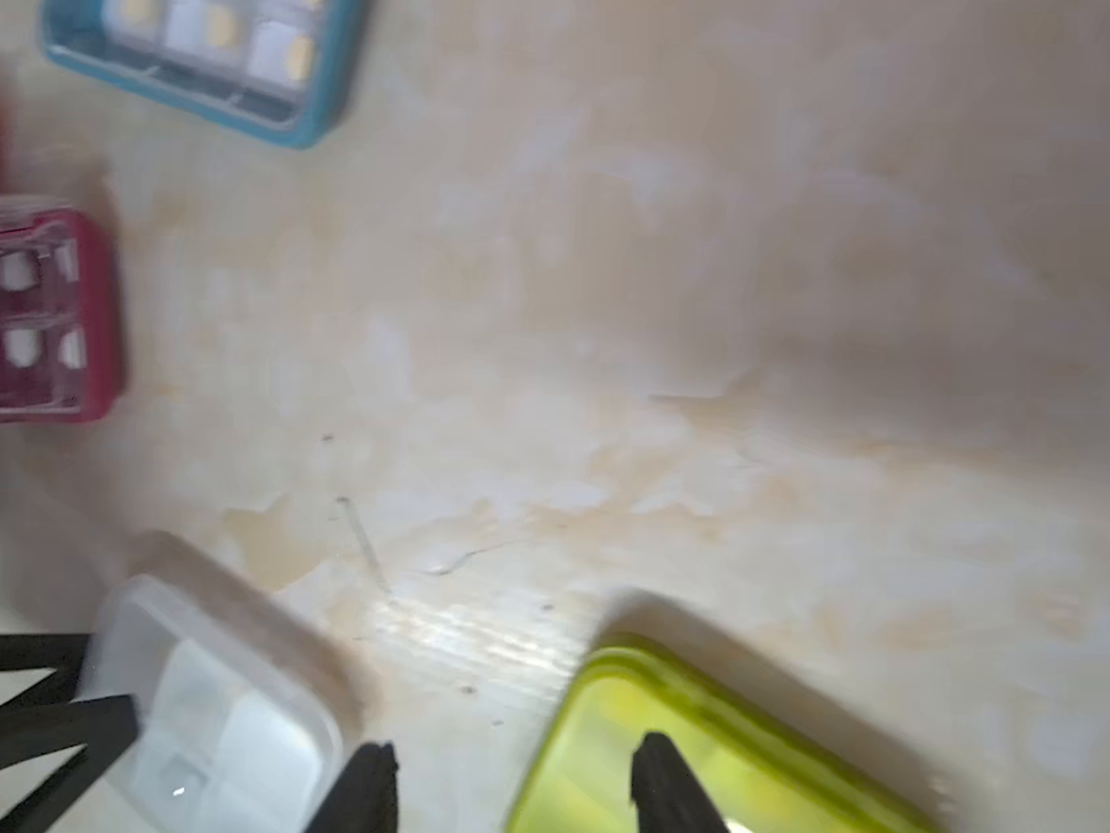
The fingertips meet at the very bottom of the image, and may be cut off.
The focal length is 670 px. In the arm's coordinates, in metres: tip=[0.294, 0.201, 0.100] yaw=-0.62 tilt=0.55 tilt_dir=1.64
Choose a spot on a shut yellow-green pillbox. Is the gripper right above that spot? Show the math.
Shut yellow-green pillbox: at (800, 817)
Spot straight below the gripper: (647, 589)
Offset right in the image: about 0.040 m
Offset up in the image: about -0.042 m
Image right, in the arm's axes = (cos(yaw), sin(yaw)) = (cos(-0.62), sin(-0.62)) = (0.814, -0.581)
Image up, in the arm's axes = (-sin(yaw), cos(yaw)) = (0.581, 0.814)
Move = offset right * image right + offset up * image up = 0.040 * (0.814, -0.581) + (-0.042) * (0.581, 0.814) = (0.008, -0.057) m
Target = tip + move = (0.294, 0.201) + (0.008, -0.057) = (0.302, 0.144) m
Length of the move = sqrt(0.008^2 + (-0.057)^2) = 0.058 m
Lined up (within 0.02 m)? 0.058 >= 0.02, so no
